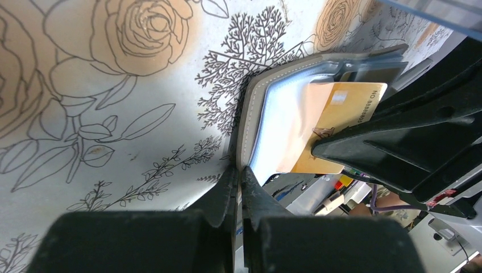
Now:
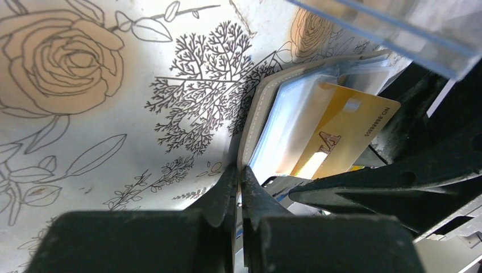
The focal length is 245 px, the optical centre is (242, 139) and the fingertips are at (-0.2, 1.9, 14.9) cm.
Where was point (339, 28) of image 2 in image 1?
[354, 28]
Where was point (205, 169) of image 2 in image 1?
[227, 152]
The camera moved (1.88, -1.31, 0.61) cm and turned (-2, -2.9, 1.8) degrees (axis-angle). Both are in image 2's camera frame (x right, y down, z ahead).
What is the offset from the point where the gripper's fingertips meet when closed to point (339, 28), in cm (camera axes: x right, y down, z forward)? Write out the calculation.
Match in image 1: (354, 28)
Lens distortion: small
Corrected for the turn = (354, 28) rotated by (2, 2.9, -1.8) degrees = (368, 11)
Parallax in x = 368 − 339 = 29 px
Pixels from centre = 368 − 242 = 126 px
Depth = (focal length × move right − pixels from centre × move ahead) / parallax = (245 × 1.88 − 126 × 0.61) / 29 = (460.6 − 76.86) / 29 = 383.74 / 29 = 13.2 cm
Right of the camera = (x − centre x) × depth / focal length = (339 − 242) × 13.2 / 245 = 5.2 cm
Down from the camera = (y − centre y) × depth / focal length = (28 − 139) × 13.2 / 245 = -6.0 cm
Offset = (right, down, depth) − fingertips = (5.2, -6.0, 13.2) − (-0.2, 1.9, 14.9) = (5.4, -7.9, -1.7) cm
If I closed now, would that point be between the fingertips? no
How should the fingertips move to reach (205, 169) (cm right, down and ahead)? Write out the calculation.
Match in image 1: (227, 152)
Lens distortion: small
Corrected for the turn = (227, 152) rotated by (2, 2.9, -1.8) degrees = (240, 144)
Parallax in x = 240 − 205 = 35 px
Pixels from centre = 240 − 242 = -2 px
Depth = (focal length × move right − pixels from centre × move ahead) / parallax = (245 × 1.88 − (-2) × 0.61) / 35 = (460.6 − (-1.22)) / 35 = 461.82 / 35 = 13.2 cm
Right of the camera = (x − centre x) × depth / focal length = (205 − 242) × 13.2 / 245 = -2.0 cm
Down from the camera = (y − centre y) × depth / focal length = (169 − 139) × 13.2 / 245 = 1.6 cm
Offset = (right, down, depth) − fingertips = (-2.0, 1.6, 13.2) − (-0.2, 1.9, 14.9) = (-1.8, -0.3, -1.7) cm
If I closed now, would that point be between the fingertips? maybe
